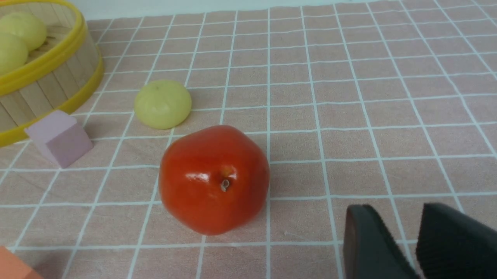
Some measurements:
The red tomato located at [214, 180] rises 7 centimetres from the table.
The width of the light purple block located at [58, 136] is 4 centimetres.
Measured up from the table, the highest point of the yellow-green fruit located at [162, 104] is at 4 centimetres.
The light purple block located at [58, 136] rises 4 centimetres from the table.
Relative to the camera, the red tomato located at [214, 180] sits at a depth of 22 centimetres.
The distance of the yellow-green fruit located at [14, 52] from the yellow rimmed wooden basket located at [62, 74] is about 8 centimetres.
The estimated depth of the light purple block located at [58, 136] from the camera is 31 centimetres.
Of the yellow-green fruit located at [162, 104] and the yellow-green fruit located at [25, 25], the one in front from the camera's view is the yellow-green fruit located at [162, 104].
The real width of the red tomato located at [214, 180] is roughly 8 centimetres.
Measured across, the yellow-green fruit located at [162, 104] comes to 5 centimetres.
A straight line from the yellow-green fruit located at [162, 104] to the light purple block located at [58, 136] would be 9 centimetres long.
